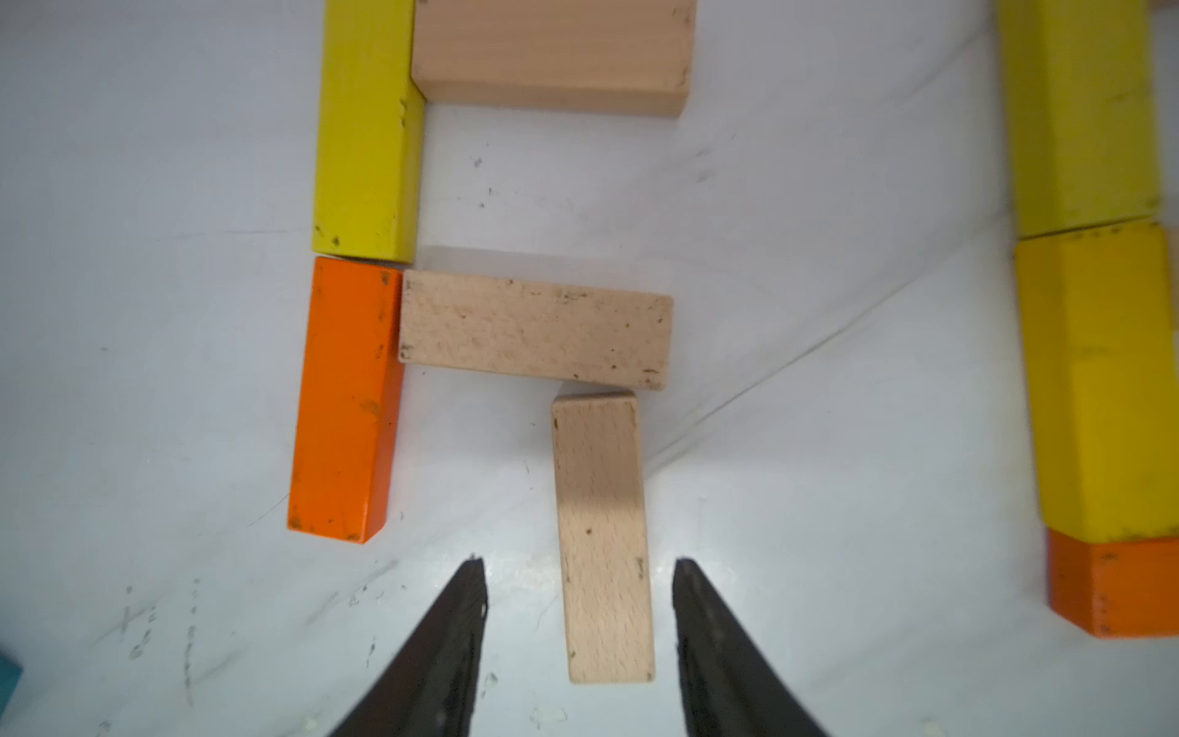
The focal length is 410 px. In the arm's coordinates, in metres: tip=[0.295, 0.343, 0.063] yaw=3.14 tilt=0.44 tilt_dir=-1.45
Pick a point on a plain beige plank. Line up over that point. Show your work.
Plain beige plank: pixel (595, 423)
Spot straight below the gripper: (585, 525)
Error right in the image: about 0.003 m
Error up in the image: about 0.029 m
Image right, in the arm's axes = (cos(yaw), sin(yaw)) = (cos(3.14), sin(3.14)) = (-1.000, 0.002)
Image up, in the arm's axes = (-sin(yaw), cos(yaw)) = (-0.002, -1.000)
Move = error right * image right + error up * image up = 0.003 * (-1.000, 0.002) + 0.029 * (-0.002, -1.000) = (-0.003, -0.029) m
New position = tip + move = (0.295, 0.343) + (-0.003, -0.029) = (0.292, 0.314) m
Length of the move = sqrt((-0.003)^2 + (-0.029)^2) = 0.029 m
Lined up to begin with (within 0.02 m)? 0.029 >= 0.02, so no
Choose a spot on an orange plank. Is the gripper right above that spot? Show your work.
Orange plank: pixel (350, 397)
Spot straight below the gripper: (585, 525)
Error right in the image: about -0.075 m
Error up in the image: about 0.036 m
Image right, in the arm's axes = (cos(yaw), sin(yaw)) = (cos(3.14), sin(3.14)) = (-1.000, 0.002)
Image up, in the arm's axes = (-sin(yaw), cos(yaw)) = (-0.002, -1.000)
Move = error right * image right + error up * image up = -0.075 * (-1.000, 0.002) + 0.036 * (-0.002, -1.000) = (0.075, -0.036) m
New position = tip + move = (0.295, 0.343) + (0.075, -0.036) = (0.370, 0.307) m
Length of the move = sqrt(0.075^2 + (-0.036)^2) = 0.083 m
Lined up (within 0.02 m)? 0.083 >= 0.02, so no
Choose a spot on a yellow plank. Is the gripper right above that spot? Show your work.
Yellow plank: pixel (370, 98)
Spot straight below the gripper: (585, 525)
Error right in the image: about -0.066 m
Error up in the image: about 0.122 m
Image right, in the arm's axes = (cos(yaw), sin(yaw)) = (cos(3.14), sin(3.14)) = (-1.000, 0.002)
Image up, in the arm's axes = (-sin(yaw), cos(yaw)) = (-0.002, -1.000)
Move = error right * image right + error up * image up = -0.066 * (-1.000, 0.002) + 0.122 * (-0.002, -1.000) = (0.066, -0.122) m
New position = tip + move = (0.295, 0.343) + (0.066, -0.122) = (0.361, 0.221) m
Length of the move = sqrt(0.066^2 + (-0.122)^2) = 0.139 m
Lined up (within 0.02 m)? 0.139 >= 0.02, so no
